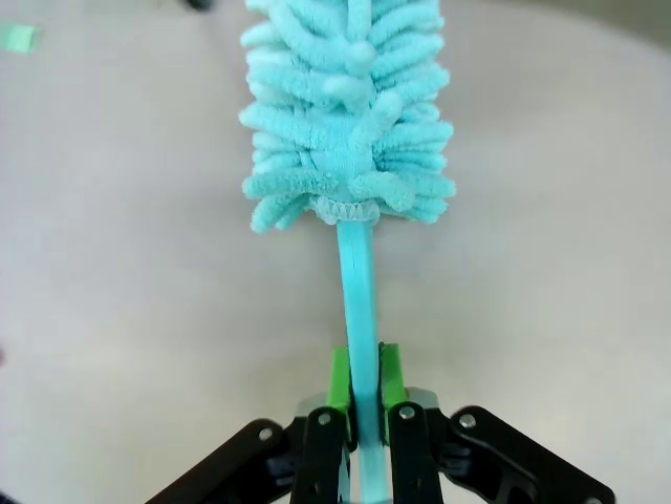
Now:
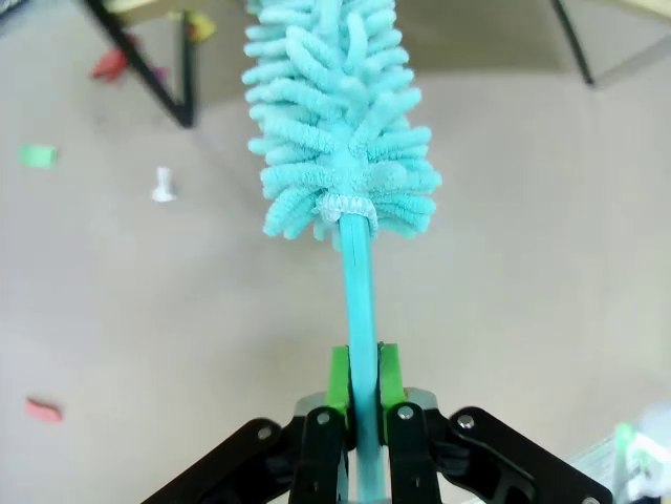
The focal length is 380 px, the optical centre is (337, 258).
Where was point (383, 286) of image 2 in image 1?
[448, 312]
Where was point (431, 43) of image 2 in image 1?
out of view
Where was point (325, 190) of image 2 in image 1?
moved
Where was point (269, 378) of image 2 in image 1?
[245, 399]
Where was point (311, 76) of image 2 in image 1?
moved
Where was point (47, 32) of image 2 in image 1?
out of view
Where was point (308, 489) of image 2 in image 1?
on the gripper
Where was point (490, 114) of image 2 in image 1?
[645, 103]
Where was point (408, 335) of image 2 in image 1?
[462, 391]
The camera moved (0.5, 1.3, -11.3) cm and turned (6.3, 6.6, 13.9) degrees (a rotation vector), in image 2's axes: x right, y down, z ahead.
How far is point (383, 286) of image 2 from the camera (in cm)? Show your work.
In image 1: (448, 312)
Lens distortion: small
Corrected for the turn = (448, 312) rotated by (-6.3, -6.6, -13.9) degrees = (418, 330)
Disparity in y = 330 - 286 = 44 px
Pixels from centre = 330 - 258 = 72 px
Depth = (focal length · move down - pixels from centre · move ahead) / disparity = (380 · 1.3 - 72 · (-11.3)) / 44 = (494 - (-813.6)) / 44 = 1307.6 / 44 = 29.7 cm
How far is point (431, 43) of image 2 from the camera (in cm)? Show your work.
In image 1: out of view, so can't triangulate
Depth by eye ≈ 30.4 cm
